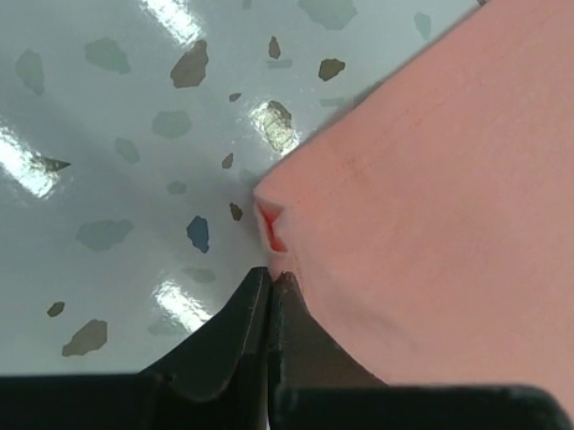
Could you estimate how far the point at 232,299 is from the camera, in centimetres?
11.4 centimetres.
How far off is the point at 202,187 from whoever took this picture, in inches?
7.9 inches.
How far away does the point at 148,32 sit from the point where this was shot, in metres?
0.182 metres.
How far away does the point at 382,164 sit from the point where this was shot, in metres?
0.215 metres.
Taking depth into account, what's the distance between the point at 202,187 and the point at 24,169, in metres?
0.067 metres.
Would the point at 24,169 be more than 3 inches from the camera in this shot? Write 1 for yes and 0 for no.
1
